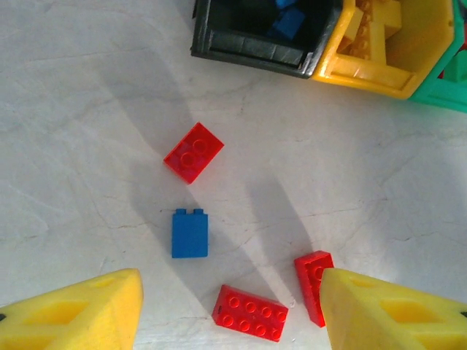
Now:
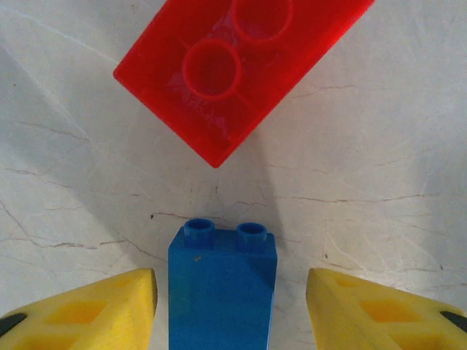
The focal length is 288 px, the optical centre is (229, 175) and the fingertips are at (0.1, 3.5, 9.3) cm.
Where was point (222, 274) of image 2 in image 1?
[190, 223]
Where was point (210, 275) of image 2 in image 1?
[186, 224]
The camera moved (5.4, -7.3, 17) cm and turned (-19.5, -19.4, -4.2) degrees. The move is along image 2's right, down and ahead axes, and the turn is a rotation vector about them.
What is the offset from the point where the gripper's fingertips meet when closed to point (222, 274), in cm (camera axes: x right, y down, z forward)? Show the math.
Same point in image 1: (190, 223)
Lens distortion: small
Corrected for the turn = (190, 223) rotated by (19.5, 19.4, 4.2) degrees = (290, 124)
Parallax in y = 124 - 274 = -150 px
Pixels from centre = 124 - 175 = -51 px
Depth = (focal length × move down - pixels from centre × move ahead) / parallax = (288 × (-7.3) - (-51) × 17) / (-150) = (-2102.4 - (-867)) / (-150) = -1235.4 / (-150) = 8.2 cm
Right of the camera = (x - centre x) × depth / focal length = (222 - 229) × 8.2 / 288 = -0.2 cm
Down from the camera = (y - centre y) × depth / focal length = (274 - 175) × 8.2 / 288 = 2.8 cm
Offset = (right, down, depth) - fingertips = (-0.2, 2.8, 8.2) - (0.1, 3.5, 9.3) = (-0.3, -0.7, -1.1) cm
Between the fingers? maybe
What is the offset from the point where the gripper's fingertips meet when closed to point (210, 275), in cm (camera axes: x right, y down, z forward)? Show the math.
Same point in image 1: (186, 224)
Lens distortion: small
Corrected for the turn = (186, 224) rotated by (19.5, 19.4, 4.2) degrees = (286, 124)
Parallax in y = 124 - 275 = -151 px
Pixels from centre = 124 - 175 = -51 px
Depth = (focal length × move down - pixels from centre × move ahead) / parallax = (288 × (-7.3) - (-51) × 17) / (-151) = (-2102.4 - (-867)) / (-151) = -1235.4 / (-151) = 8.2 cm
Right of the camera = (x - centre x) × depth / focal length = (210 - 229) × 8.2 / 288 = -0.5 cm
Down from the camera = (y - centre y) × depth / focal length = (275 - 175) × 8.2 / 288 = 2.8 cm
Offset = (right, down, depth) - fingertips = (-0.5, 2.8, 8.2) - (0.1, 3.5, 9.3) = (-0.6, -0.7, -1.1) cm
Between the fingers? maybe
